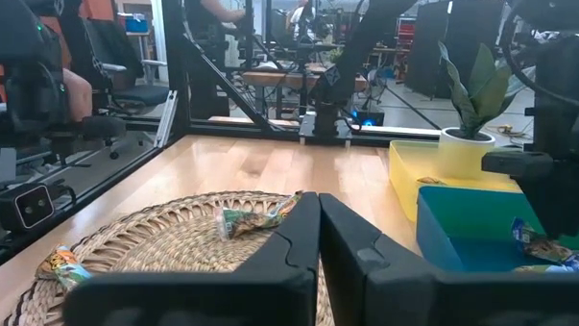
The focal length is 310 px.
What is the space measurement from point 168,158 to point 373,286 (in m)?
0.642

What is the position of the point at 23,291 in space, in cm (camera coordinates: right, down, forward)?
(-25.9, 12.6, 30.1)

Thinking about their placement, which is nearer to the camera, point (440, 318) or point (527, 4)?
point (440, 318)

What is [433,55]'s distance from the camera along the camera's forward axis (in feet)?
15.883

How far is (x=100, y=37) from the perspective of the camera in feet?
8.624

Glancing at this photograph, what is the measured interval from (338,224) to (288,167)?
1.766 feet

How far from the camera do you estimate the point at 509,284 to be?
0.034 m

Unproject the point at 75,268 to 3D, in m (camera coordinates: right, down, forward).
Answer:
(-0.205, 0.101, 0.295)

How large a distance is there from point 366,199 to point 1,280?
463mm

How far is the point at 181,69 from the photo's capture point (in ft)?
2.415

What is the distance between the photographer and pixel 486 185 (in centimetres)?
56.8

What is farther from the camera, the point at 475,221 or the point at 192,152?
the point at 192,152

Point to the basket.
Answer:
[167, 238]

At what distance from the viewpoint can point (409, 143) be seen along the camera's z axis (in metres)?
0.594

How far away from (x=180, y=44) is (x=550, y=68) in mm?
679

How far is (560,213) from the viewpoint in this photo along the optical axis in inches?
13.12

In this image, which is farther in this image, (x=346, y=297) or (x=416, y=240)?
(x=416, y=240)

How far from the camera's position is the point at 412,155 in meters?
0.595
